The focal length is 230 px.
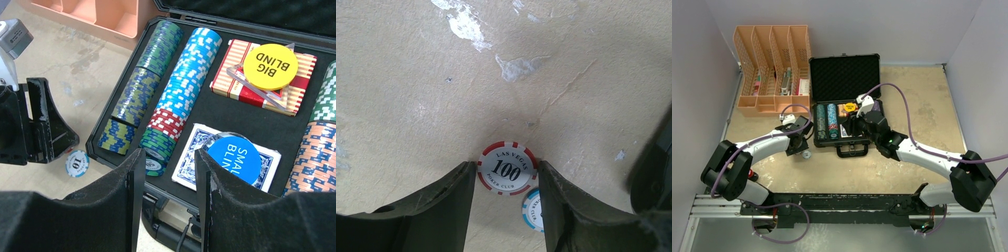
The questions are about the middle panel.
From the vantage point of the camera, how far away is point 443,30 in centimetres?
12.6

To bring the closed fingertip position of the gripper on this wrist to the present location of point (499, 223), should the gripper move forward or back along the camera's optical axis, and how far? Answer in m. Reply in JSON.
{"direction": "forward", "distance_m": 0.021}

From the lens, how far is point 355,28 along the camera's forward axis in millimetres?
129

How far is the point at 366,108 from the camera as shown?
14.5cm

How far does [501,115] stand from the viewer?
0.460ft

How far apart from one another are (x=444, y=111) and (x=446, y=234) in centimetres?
7.6

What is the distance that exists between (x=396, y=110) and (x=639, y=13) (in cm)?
15.0

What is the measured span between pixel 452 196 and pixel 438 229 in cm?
1.7

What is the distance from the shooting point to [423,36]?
0.13m

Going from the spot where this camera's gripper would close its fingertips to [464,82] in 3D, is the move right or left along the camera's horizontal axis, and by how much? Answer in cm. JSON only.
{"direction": "left", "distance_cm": 2.5}

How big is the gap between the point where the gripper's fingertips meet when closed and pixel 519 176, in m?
0.01

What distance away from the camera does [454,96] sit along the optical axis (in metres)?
0.14

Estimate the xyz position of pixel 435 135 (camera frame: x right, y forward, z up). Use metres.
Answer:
(-0.044, 0.148, -0.006)

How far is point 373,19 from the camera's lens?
0.416 ft

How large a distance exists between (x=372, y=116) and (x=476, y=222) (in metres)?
0.10

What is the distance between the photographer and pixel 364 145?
0.15m

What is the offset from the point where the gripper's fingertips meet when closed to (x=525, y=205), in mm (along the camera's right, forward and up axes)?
(14, 10, -30)

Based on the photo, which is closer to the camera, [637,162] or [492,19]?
[492,19]

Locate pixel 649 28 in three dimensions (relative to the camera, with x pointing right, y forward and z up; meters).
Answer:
(0.079, 0.117, 0.053)

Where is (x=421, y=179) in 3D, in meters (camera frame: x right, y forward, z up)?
(-0.057, 0.160, -0.037)

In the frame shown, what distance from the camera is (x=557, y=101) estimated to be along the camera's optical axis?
0.441 feet

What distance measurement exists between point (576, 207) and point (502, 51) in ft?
0.30

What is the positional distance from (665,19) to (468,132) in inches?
5.08
